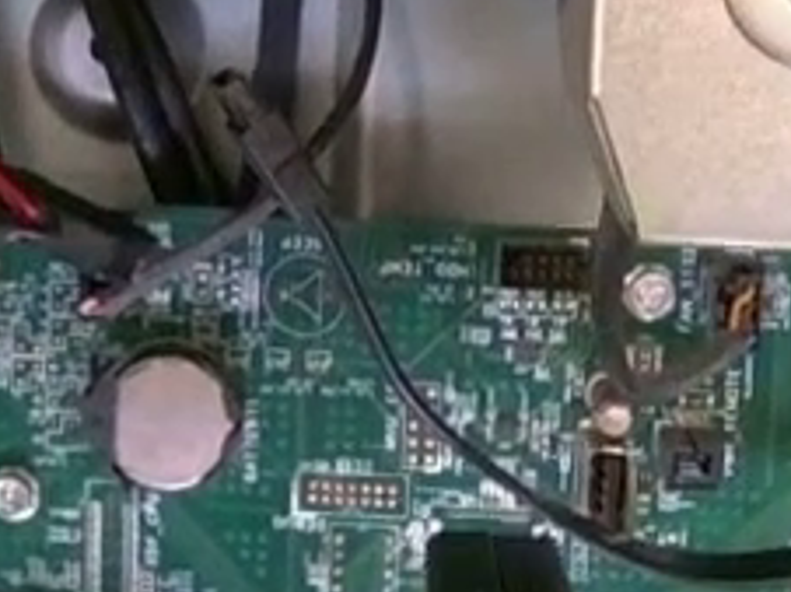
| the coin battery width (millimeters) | 22 |
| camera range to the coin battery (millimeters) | 205 |
